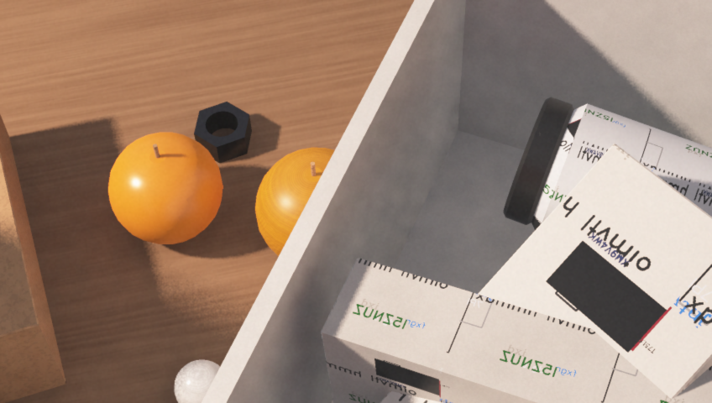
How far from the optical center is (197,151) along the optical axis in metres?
0.728

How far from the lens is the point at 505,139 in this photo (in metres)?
0.786

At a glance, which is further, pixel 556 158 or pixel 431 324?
pixel 556 158

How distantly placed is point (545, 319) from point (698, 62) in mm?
206

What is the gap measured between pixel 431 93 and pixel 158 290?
0.198 metres

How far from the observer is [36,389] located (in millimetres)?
697

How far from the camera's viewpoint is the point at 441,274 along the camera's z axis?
28.92 inches

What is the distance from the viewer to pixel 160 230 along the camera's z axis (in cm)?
72.0

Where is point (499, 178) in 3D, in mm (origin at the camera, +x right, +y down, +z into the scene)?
(88, -14, 774)

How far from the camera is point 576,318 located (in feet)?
1.776

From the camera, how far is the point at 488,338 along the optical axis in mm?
538

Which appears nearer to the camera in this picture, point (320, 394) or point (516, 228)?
point (320, 394)

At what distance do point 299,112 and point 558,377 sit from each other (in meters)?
0.339

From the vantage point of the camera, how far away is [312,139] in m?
0.800

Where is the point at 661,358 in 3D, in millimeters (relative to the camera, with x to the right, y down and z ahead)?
(127, 65, 522)

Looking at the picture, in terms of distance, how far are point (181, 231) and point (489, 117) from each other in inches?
7.94

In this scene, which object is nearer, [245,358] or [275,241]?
[245,358]
